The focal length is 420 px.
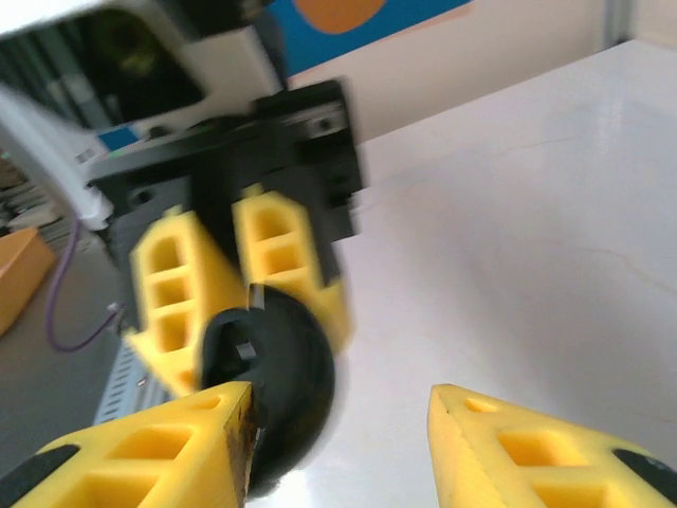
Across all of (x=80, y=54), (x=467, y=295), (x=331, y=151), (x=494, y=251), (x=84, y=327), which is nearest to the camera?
(x=80, y=54)

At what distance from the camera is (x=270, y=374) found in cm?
9.9

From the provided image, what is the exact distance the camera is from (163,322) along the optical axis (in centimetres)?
12.2

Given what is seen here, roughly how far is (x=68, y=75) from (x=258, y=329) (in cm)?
7.7

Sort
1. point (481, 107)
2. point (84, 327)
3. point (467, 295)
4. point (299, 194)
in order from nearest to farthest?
point (299, 194) → point (467, 295) → point (84, 327) → point (481, 107)

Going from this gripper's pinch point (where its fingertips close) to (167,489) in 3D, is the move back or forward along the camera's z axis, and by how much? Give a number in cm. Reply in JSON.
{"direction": "back", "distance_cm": 4.1}

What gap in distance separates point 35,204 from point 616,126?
4.150 feet

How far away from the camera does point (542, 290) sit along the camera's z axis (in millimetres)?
371

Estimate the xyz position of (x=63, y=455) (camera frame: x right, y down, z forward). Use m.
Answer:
(-0.040, 0.030, 0.061)

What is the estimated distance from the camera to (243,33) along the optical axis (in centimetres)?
12.6

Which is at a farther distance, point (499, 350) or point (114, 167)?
point (499, 350)

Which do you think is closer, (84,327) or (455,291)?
(455,291)

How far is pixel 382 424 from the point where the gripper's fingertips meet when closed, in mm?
259

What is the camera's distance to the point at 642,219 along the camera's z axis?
15.40 inches

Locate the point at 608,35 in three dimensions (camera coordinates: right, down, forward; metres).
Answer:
(0.477, -0.378, 0.716)

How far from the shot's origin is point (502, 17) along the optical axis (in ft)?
2.271

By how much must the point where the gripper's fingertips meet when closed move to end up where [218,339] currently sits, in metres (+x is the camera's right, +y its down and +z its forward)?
(-0.032, -0.011, 0.015)

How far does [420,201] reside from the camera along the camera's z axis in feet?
1.748

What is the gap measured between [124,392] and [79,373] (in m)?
0.098

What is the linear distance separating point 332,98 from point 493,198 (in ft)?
1.288

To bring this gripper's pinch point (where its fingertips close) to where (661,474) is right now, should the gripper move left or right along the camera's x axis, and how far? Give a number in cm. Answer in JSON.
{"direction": "right", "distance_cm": 4.3}

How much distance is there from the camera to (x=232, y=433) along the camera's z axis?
7.5cm

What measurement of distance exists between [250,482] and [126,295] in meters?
0.069

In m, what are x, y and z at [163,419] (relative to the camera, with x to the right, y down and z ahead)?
(-0.030, 0.029, 0.072)

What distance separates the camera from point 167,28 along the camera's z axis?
0.326 ft

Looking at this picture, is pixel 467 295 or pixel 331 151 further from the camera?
pixel 467 295

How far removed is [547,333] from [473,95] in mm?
565
